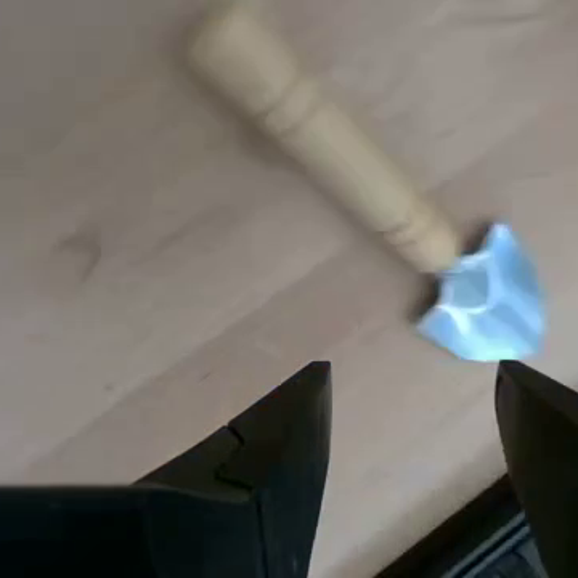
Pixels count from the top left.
Measuring each object's horizontal distance from the right edge of the image, which is farther, the wooden handle or the wooden-handled trowel? -> the wooden handle
If you edit the photo so the wooden handle and the wooden-handled trowel trade places, would the wooden-handled trowel then be on the right or left of the wooden handle? -> left
Leaving out the nearer of the wooden handle and the wooden-handled trowel to the camera, is the wooden handle the one left? -> no
If the camera were focused on the wooden-handled trowel, would switching to the wooden handle mean focusing nearer? -> yes
Trimming the image upward from its lower edge, which of the wooden-handled trowel or the wooden handle is the last to be trimmed off? -> the wooden handle
Moving your eyes downward from the top of the picture, which do you hit first: the wooden handle or the wooden-handled trowel? -> the wooden handle
